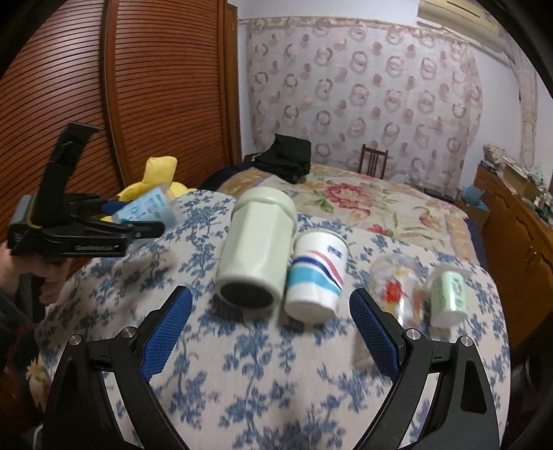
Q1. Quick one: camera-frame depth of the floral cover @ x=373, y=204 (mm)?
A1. 956mm

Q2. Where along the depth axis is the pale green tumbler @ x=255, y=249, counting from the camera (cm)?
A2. 20.4cm

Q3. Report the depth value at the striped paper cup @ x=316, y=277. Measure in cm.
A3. 19.5cm

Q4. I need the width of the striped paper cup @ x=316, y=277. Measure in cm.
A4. 5.8cm

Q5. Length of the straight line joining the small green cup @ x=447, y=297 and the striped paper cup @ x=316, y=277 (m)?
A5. 0.160m

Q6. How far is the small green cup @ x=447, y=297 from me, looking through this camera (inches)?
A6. 6.6in

